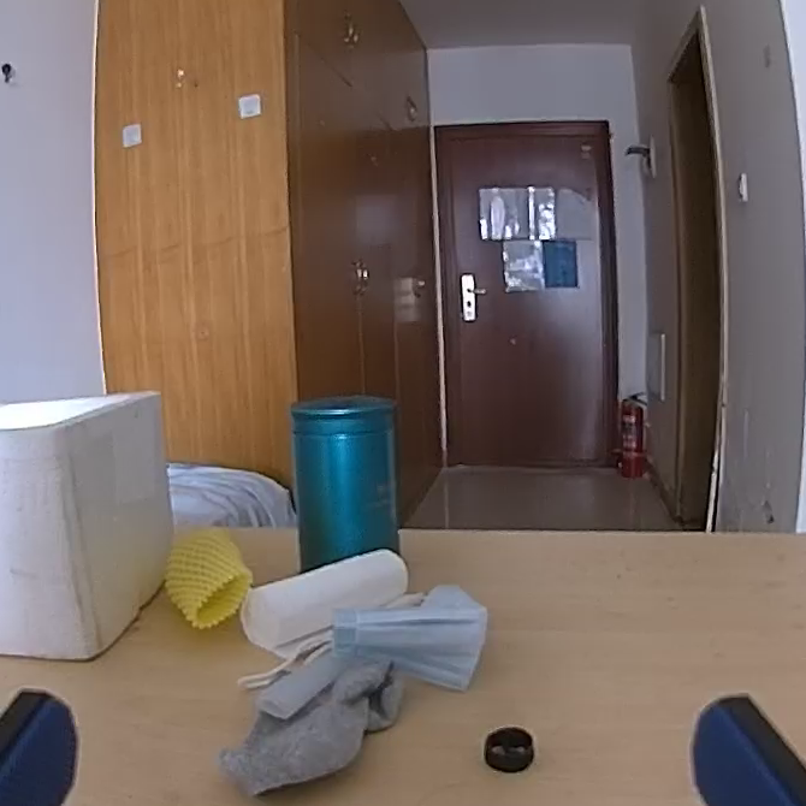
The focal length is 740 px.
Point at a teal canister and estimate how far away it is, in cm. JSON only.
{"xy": [344, 481], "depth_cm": 56.6}
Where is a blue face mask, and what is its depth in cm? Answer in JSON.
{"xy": [414, 638], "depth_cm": 40.6}
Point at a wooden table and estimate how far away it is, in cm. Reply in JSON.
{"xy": [624, 632], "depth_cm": 47.4}
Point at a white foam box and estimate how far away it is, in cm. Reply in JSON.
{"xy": [29, 523], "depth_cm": 43.7}
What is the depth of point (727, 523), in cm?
223.8
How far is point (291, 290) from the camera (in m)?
1.816
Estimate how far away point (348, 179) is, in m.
2.281
